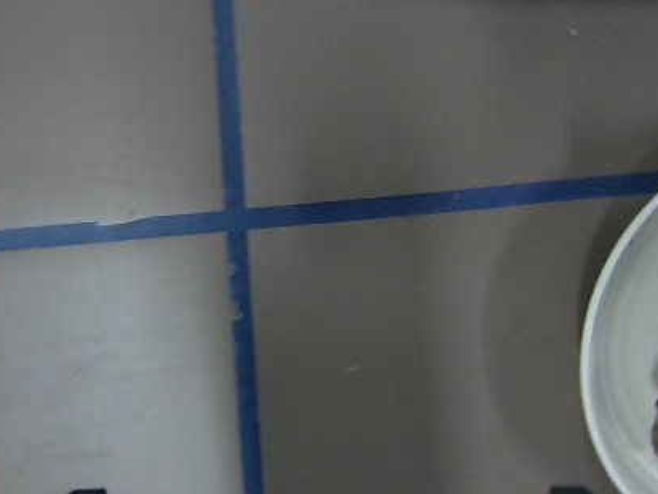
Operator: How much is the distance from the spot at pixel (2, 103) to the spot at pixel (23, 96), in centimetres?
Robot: 1.0
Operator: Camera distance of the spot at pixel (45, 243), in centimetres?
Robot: 33.3
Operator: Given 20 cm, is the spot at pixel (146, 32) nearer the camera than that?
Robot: No.
